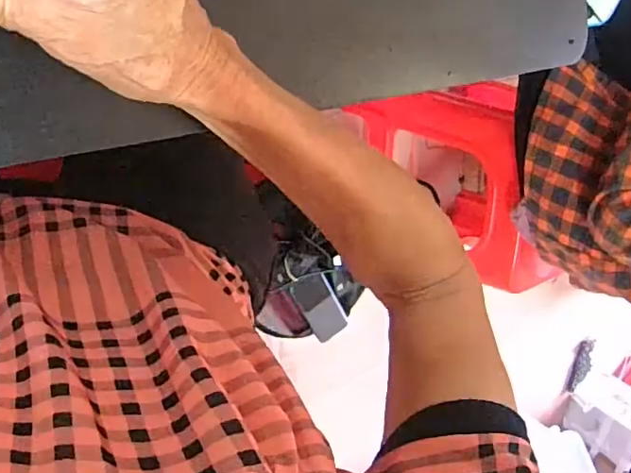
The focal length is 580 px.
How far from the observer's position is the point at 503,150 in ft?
3.228

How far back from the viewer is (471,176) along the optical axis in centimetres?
154.6

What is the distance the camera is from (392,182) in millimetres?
312

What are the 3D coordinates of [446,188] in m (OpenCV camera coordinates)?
(0.359, -0.116, 1.549)

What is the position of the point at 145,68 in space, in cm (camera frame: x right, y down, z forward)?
(-6.2, -6.2, 20.4)

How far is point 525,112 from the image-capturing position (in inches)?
33.22

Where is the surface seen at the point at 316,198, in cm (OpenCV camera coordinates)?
(0.1, -2.0, 30.6)

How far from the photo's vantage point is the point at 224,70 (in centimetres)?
23.2

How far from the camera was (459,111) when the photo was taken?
3.411 feet

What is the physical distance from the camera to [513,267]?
97.4 centimetres

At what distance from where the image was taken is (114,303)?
0.317 metres

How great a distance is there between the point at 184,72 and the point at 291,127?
0.063m

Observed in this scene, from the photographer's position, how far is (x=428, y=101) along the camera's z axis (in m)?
1.077
